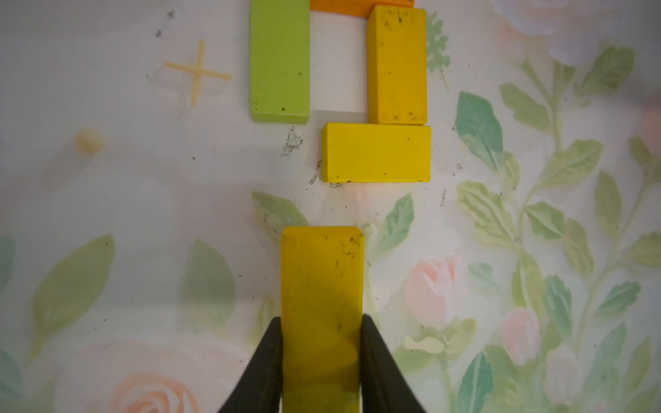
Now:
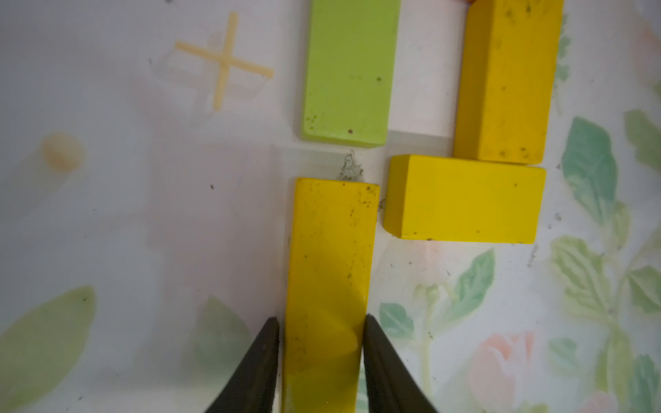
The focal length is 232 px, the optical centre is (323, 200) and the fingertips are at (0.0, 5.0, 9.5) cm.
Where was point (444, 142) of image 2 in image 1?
[361, 116]
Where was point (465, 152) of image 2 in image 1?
[371, 120]
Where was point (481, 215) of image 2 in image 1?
[386, 162]
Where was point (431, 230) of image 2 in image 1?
[350, 174]
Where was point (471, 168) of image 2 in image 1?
[373, 129]
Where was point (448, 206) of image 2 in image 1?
[360, 157]
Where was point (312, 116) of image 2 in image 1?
[256, 101]
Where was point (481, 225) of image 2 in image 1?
[386, 169]
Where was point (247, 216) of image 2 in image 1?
[221, 177]
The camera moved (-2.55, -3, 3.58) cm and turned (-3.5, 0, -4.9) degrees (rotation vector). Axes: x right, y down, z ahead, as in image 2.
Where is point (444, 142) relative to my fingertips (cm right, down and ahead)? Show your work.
Match in image 1: (361, 116)
Lens distortion: small
Corrected for the turn = (361, 116) rotated by (3.5, 0, 4.9) degrees = (370, 103)
Disparity in x = 370 − 444 = -74 px
Pixels from centre = 370 − 323 = 47 px
Depth = (focal length × move right − pixels from centre × move ahead) / disparity = (232 × (-2.55) − 47 × 3.58) / (-74) = (-591.6 − 168.26) / (-74) = -759.86 / (-74) = 10.3 cm
Right of the camera ≈ 5.4 cm
Down from the camera ≈ -2.4 cm
From the fingertips = (right, down, depth) − fingertips = (5.4, -2.4, 10.3) − (0.0, 5.0, 9.5) = (5.4, -7.4, 0.8) cm
Between the fingers? no
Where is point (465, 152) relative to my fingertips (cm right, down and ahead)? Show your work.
Match in image 1: (371, 120)
Lens distortion: small
Corrected for the turn = (371, 120) rotated by (3.5, 0, 4.9) degrees = (380, 108)
Disparity in x = 380 − 465 = -85 px
Pixels from centre = 380 − 323 = 57 px
Depth = (focal length × move right − pixels from centre × move ahead) / disparity = (232 × (-2.55) − 57 × 3.58) / (-85) = (-591.6 − 204.06) / (-85) = -795.66 / (-85) = 9.4 cm
Right of the camera ≈ 5.8 cm
Down from the camera ≈ -1.8 cm
From the fingertips = (right, down, depth) − fingertips = (5.8, -1.8, 9.4) − (0.0, 5.0, 9.5) = (5.8, -6.8, -0.1) cm
Between the fingers? no
